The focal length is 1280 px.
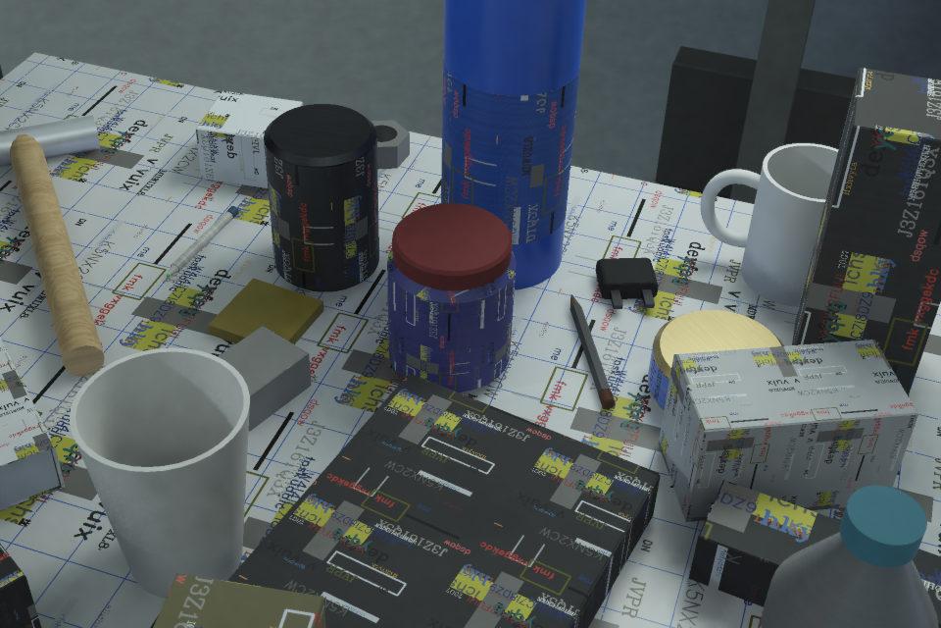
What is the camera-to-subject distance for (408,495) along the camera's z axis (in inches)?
27.45

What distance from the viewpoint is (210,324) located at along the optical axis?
842 millimetres

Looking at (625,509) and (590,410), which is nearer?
(625,509)

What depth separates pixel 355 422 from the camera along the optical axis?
78.9 centimetres

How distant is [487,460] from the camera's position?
719 mm

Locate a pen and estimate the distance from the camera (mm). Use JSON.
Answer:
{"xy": [203, 240], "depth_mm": 914}

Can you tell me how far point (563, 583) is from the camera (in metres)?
0.655

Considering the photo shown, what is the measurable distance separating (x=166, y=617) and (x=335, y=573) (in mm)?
187

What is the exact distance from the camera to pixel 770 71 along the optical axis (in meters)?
2.034

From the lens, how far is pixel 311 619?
0.476m

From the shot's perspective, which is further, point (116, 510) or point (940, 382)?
point (940, 382)

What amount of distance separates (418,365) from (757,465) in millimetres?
216

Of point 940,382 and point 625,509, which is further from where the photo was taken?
point 940,382

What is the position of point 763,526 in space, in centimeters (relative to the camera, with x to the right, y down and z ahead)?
(15.7, 11.4, 68.6)

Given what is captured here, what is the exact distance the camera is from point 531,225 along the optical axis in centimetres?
86.0

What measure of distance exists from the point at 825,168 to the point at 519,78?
0.804 feet

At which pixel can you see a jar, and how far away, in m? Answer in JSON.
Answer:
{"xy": [451, 295], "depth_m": 0.756}

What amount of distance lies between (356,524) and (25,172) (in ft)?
1.413

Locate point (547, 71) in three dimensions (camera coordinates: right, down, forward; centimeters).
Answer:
(4.7, -14.9, 78.6)
